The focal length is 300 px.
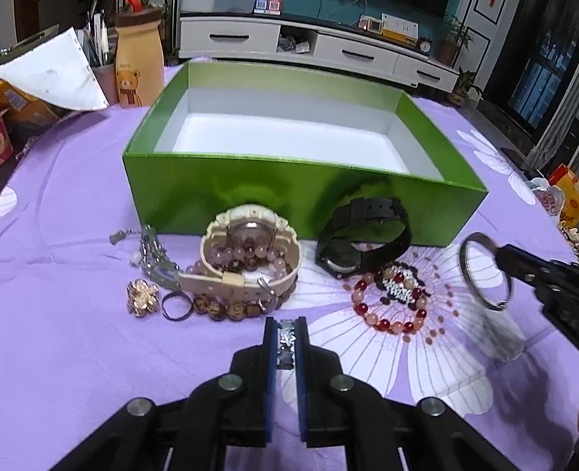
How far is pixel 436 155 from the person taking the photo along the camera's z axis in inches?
10.86

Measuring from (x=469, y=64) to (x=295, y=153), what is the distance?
2746 mm

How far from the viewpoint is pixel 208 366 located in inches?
6.14

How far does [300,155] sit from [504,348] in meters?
0.28

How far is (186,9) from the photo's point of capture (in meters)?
1.27

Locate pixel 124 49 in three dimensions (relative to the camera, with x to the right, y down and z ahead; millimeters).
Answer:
(-211, -245, 281)

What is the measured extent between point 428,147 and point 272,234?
213 millimetres

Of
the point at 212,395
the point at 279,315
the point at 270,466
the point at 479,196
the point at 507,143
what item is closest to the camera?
the point at 212,395

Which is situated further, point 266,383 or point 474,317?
point 474,317

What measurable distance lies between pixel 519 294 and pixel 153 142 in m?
0.38

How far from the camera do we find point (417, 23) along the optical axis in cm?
170.9

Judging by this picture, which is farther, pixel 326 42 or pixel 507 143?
pixel 507 143

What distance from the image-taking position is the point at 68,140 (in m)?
0.28

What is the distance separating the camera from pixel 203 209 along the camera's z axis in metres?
0.20

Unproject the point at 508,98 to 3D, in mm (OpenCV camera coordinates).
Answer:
(2294, -1469, 2196)

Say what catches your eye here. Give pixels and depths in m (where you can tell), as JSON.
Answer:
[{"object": "bear-print bottle", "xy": [138, 62], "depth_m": 0.297}, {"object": "dark ring", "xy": [176, 307]}, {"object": "TV cabinet", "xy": [317, 47], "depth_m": 1.603}, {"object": "black watch", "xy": [363, 236], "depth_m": 0.236}, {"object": "cream watch", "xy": [250, 253], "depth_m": 0.198}, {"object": "bangle", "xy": [485, 272]}]

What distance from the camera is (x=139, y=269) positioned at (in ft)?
0.62

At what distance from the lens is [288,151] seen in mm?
309
